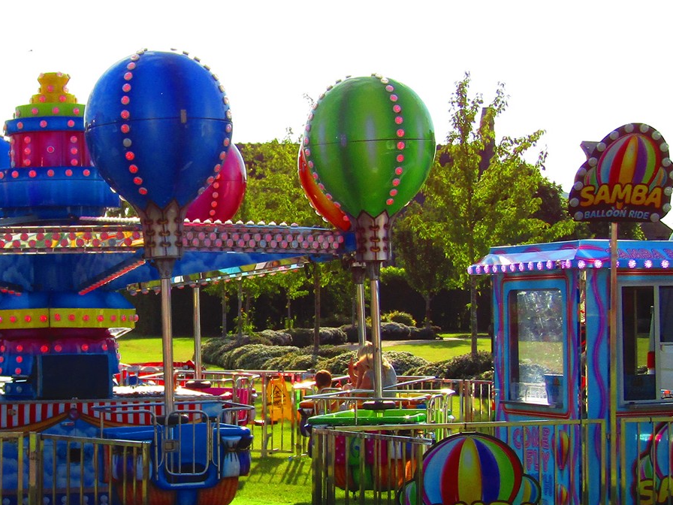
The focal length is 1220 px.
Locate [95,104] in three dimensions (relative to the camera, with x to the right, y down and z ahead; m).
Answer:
(-1.97, -1.21, 9.83)

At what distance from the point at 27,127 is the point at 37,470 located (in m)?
5.34

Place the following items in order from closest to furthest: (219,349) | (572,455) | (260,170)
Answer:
(572,455), (260,170), (219,349)

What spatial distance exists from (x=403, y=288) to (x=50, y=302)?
1499 inches

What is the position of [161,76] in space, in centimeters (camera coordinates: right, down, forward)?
(-140, -141, 968)

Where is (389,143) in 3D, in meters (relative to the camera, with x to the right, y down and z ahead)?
(0.47, -1.00, 11.44)

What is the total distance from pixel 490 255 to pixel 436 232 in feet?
39.0

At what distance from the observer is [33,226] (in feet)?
34.5

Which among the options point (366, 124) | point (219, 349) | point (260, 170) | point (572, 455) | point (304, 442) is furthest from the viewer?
point (219, 349)

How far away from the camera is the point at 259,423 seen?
18096 mm

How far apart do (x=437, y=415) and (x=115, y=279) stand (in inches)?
153

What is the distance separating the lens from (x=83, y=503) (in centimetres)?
865

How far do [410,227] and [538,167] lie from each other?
4.96 metres

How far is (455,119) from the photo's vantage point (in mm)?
22494

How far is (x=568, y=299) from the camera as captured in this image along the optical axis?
9.79m

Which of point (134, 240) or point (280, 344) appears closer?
point (134, 240)

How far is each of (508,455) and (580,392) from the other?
1.35m

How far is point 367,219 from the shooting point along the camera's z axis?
38.4 ft

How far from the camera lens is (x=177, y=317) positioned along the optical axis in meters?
47.9

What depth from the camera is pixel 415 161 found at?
11.6 metres

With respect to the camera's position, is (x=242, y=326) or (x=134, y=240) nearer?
(x=134, y=240)

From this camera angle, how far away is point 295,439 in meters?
15.7
